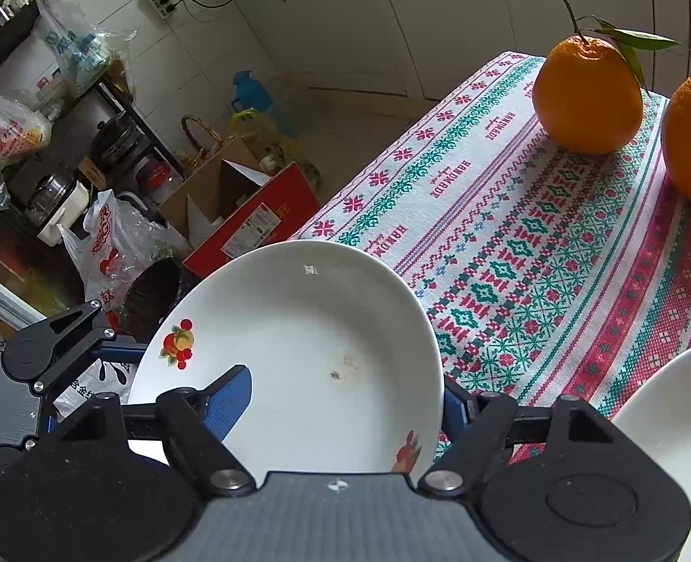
(1) How much more depth does the point at (x=212, y=219) have than the point at (x=34, y=369)?
1. 0.18 meters 2. 0.80 meters 3. 0.38 meters 4. 1.70 meters
Solution: 2
(2) What's the depth to the point at (x=421, y=61)?
1. 4.52 meters 2. 2.11 meters 3. 0.99 meters 4. 9.65 meters
Solution: 3
(3) Along the viewing direction, how far away is the point at (x=502, y=535)?
1. 0.02 meters 2. 0.04 meters
Solution: 2
(4) For the log: distance between the point at (x=212, y=219) and the point at (x=421, y=61)?
1. 1.51 meters 2. 0.81 meters 3. 2.84 meters
Solution: 2
